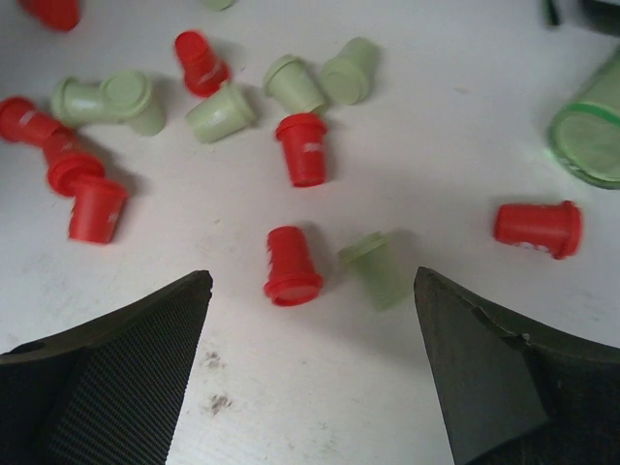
gripper advance to level with the cup at [287, 82]: 17 centimeters
L/R of the cup at [287, 82] w.r.t. gripper: Left
